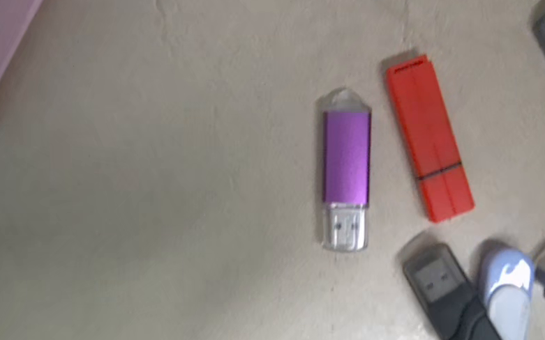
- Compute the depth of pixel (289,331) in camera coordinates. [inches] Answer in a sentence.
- From the viewpoint of this photo, pixel (289,331) is 6.7 in away.
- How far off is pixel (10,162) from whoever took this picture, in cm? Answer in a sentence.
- In camera coordinates, pixel (10,162) has a depth of 17.3 cm.
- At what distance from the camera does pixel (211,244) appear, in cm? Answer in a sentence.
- The camera sees pixel (211,244) at a depth of 17.2 cm.
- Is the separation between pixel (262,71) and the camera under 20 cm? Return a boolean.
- true
